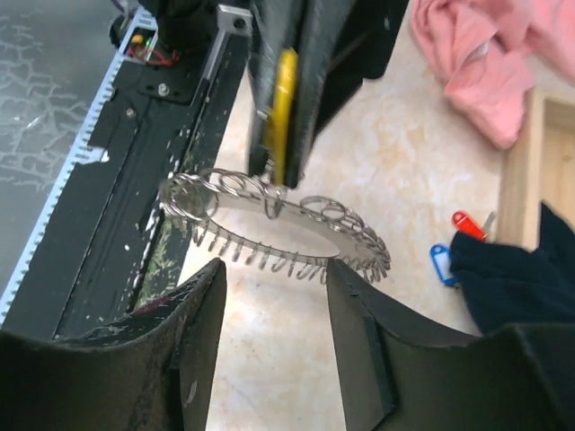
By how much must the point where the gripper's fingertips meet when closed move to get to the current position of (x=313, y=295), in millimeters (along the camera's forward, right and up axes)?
(238, 32, -65)

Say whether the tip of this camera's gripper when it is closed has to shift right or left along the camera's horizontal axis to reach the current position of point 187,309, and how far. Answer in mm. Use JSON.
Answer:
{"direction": "left", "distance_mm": 22}

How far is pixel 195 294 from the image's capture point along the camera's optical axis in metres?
0.101

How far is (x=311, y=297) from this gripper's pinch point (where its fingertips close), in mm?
248

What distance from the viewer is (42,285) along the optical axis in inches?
14.36

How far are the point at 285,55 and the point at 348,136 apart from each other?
1.238 ft

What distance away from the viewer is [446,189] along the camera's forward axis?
0.439 m

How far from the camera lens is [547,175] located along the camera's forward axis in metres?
0.448

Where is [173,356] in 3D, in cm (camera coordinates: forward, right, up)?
(7.5, -2.4, -2.9)

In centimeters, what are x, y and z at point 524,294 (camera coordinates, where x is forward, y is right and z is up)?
(31.5, 21.4, -6.9)

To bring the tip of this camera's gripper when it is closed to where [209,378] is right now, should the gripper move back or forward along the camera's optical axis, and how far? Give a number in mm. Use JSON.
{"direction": "back", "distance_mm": 37}

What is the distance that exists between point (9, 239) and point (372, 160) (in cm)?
42.5

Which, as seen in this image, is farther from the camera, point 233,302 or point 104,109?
point 104,109

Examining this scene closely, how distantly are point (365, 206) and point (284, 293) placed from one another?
0.141m

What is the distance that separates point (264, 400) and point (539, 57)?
597 mm

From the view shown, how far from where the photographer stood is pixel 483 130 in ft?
1.410

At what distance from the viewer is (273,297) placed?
1.259 feet

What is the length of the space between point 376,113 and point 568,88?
29.0 centimetres

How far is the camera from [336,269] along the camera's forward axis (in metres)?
0.126

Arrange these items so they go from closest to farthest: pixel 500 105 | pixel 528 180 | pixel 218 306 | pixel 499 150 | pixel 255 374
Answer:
pixel 218 306 < pixel 255 374 < pixel 528 180 < pixel 500 105 < pixel 499 150

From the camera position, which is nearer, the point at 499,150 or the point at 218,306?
the point at 218,306

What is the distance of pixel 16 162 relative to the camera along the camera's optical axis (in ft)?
1.323

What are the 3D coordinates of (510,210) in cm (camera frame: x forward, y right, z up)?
(40.5, 25.9, 0.9)

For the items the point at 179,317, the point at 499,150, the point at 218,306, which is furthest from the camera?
the point at 499,150

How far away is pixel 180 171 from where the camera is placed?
1.416ft

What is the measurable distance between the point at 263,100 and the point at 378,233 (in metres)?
0.339

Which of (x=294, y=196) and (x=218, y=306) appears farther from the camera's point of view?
(x=294, y=196)
